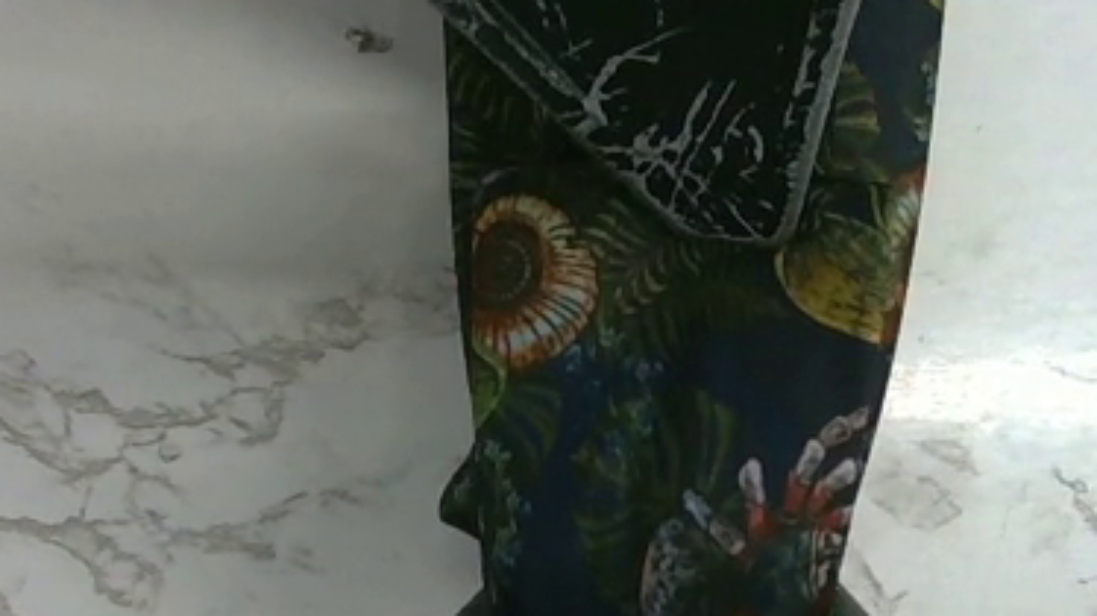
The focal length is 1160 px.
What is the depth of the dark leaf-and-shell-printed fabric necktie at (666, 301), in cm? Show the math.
Physical size: about 4.5 cm
Opposite edges: (458, 279), (895, 327)
Apparent size = sqrt((895 - 458)^2 + (327 - 279)^2) = 440 px
Depth = focal length * physical size / apparent size = 1160 * 4.5 / 440 = 11.9 cm
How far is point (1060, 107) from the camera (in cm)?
13.3
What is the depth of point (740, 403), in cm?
11.7
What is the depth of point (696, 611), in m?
0.120
